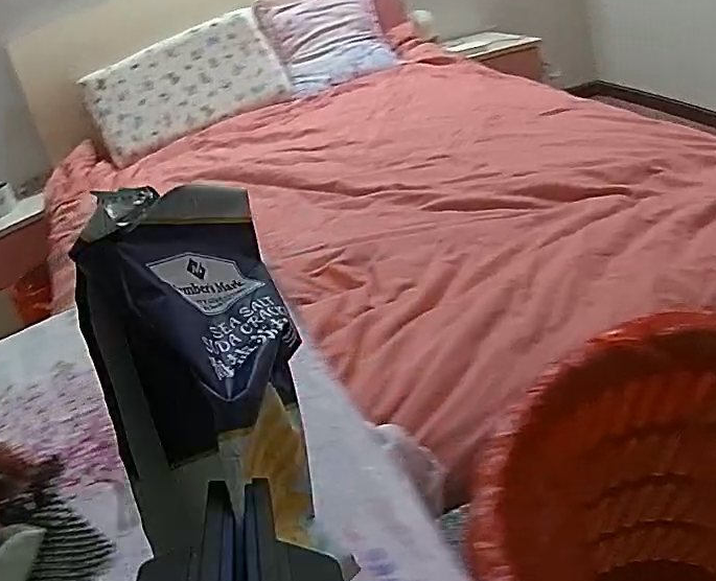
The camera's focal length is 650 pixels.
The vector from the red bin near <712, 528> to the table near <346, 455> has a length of 30.6 centimetres.
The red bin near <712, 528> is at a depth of 41.4 centimetres.
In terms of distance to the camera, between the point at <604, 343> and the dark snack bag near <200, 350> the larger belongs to the point at <604, 343>.
